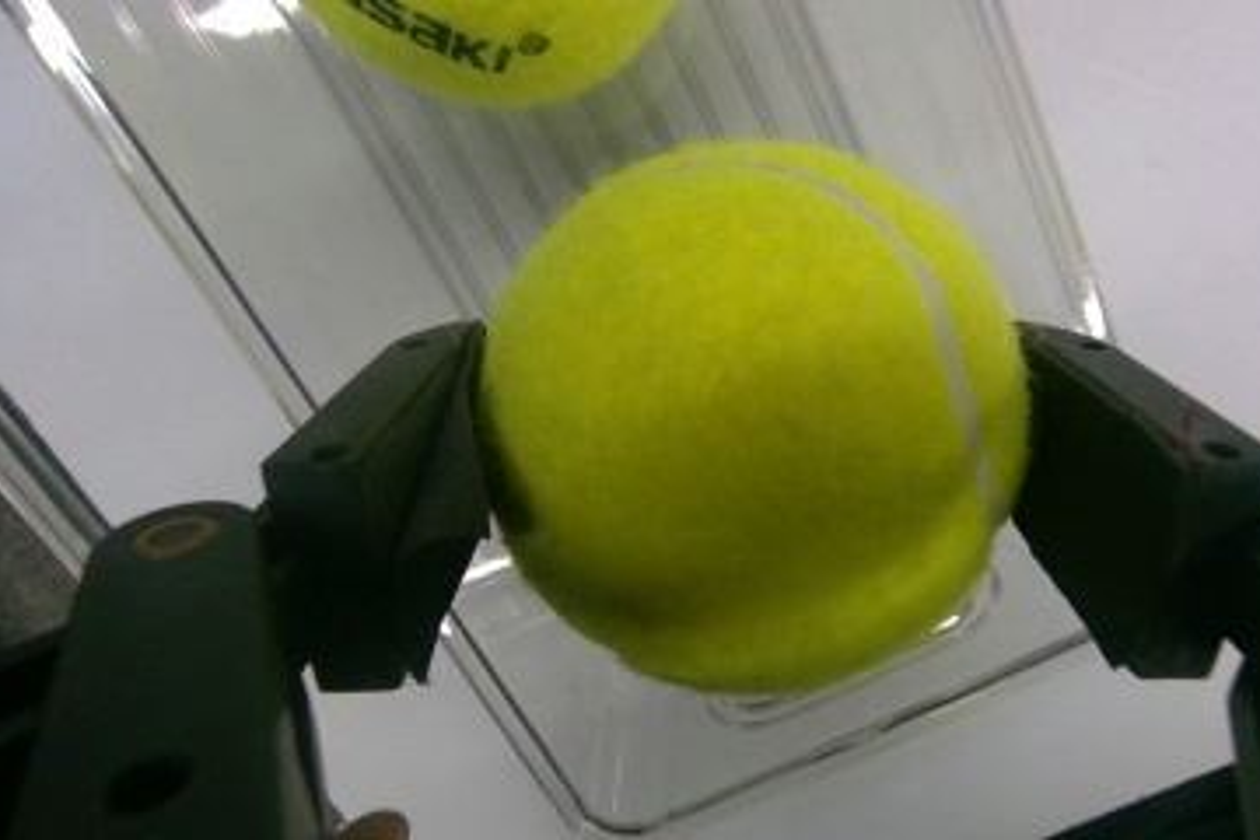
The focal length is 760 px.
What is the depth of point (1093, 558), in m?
0.090
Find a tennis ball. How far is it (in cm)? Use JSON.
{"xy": [754, 397], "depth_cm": 7.9}
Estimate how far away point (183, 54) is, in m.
0.146
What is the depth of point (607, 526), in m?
0.085
